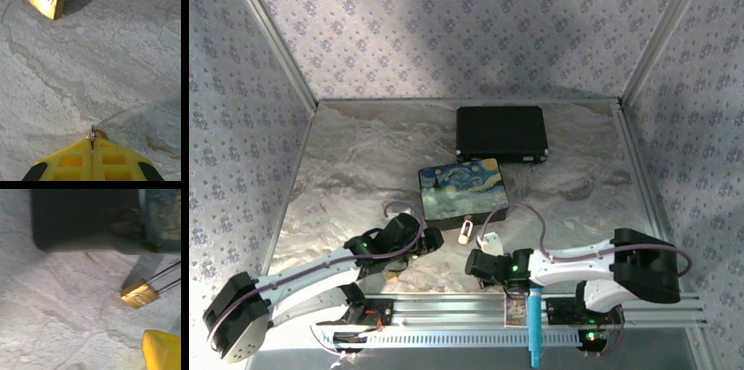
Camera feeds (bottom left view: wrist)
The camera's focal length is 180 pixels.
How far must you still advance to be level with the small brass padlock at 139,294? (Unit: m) 0.069 m
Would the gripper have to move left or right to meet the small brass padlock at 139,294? Right
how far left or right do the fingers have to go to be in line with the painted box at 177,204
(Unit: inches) 1.5 in right
